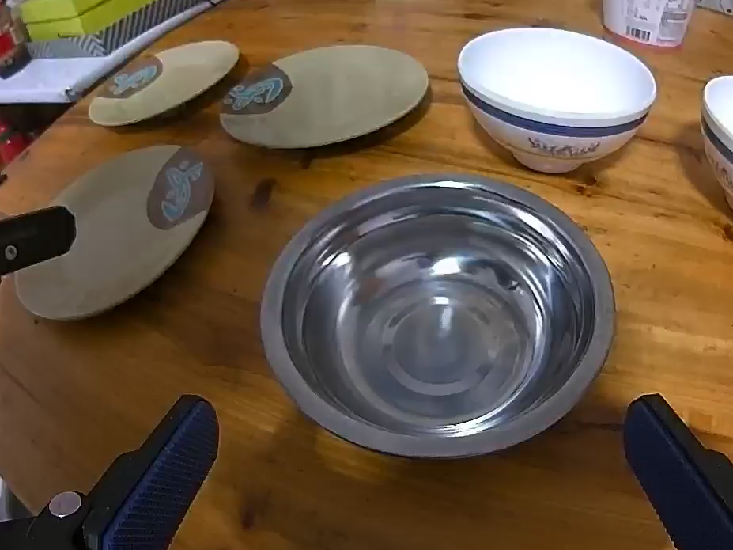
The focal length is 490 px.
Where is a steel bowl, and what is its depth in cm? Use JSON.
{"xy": [439, 315], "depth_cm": 20.8}
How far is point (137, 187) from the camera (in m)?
0.29
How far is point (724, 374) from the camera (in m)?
0.18
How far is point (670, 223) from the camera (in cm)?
24.5
